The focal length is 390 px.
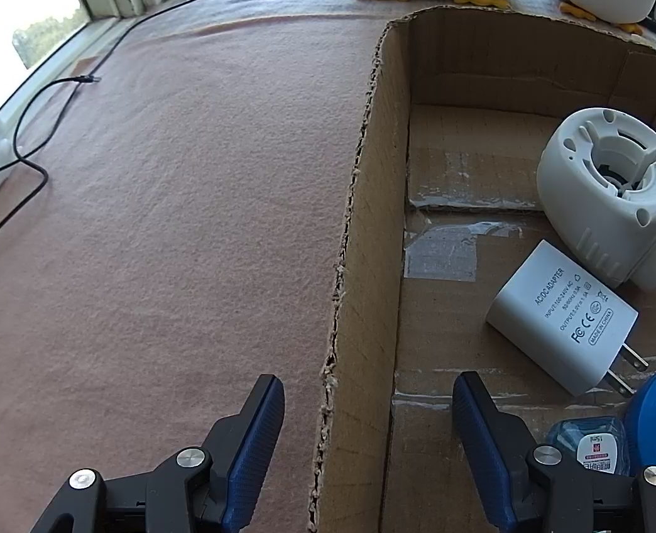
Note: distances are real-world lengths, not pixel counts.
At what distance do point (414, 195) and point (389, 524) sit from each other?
13.1 centimetres

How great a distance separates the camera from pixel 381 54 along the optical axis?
134mm

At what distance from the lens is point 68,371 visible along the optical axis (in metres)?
0.157

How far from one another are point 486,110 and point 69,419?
270mm

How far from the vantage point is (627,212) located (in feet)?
0.307

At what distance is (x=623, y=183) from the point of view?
115 millimetres

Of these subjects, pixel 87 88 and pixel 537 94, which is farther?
pixel 87 88

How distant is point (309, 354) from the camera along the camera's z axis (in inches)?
5.66

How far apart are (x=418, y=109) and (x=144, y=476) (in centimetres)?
20.6

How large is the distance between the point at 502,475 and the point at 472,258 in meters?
0.097

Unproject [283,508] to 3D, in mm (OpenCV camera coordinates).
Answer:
(-18, 83, 115)

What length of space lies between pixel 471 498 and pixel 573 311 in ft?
0.230

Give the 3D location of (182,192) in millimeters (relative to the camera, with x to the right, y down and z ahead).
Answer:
(-81, -41, 201)

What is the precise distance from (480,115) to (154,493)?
217 millimetres

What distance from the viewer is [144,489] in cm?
7.0

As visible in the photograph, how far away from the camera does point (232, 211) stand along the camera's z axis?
18.7 cm

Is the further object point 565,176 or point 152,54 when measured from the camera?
point 152,54

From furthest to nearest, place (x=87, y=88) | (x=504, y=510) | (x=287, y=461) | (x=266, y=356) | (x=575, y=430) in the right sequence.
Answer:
(x=87, y=88) > (x=266, y=356) > (x=287, y=461) > (x=575, y=430) > (x=504, y=510)

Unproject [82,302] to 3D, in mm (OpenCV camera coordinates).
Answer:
(-131, 17, 176)

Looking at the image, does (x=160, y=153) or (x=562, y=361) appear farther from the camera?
(x=160, y=153)

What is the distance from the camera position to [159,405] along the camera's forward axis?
0.466 feet

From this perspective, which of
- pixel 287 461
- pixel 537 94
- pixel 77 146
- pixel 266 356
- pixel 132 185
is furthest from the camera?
pixel 77 146

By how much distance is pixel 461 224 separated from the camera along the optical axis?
157 mm
